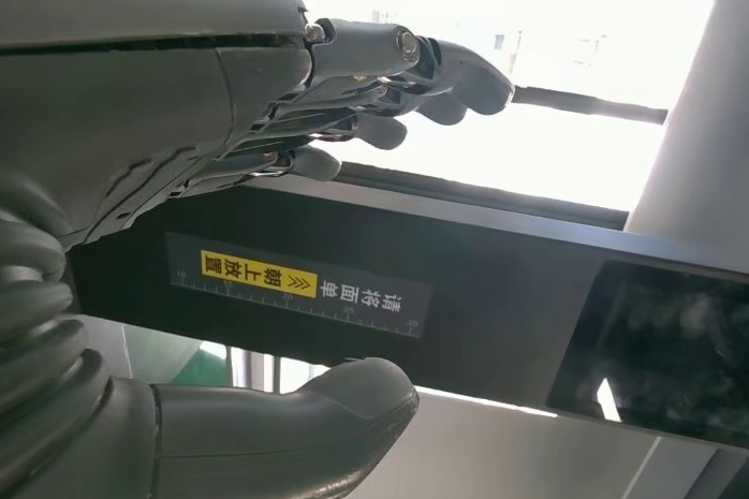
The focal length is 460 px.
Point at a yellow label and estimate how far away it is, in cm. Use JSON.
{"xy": [234, 268], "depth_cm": 32.7}
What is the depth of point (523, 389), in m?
0.327
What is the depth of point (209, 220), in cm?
31.4
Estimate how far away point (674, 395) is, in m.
0.308
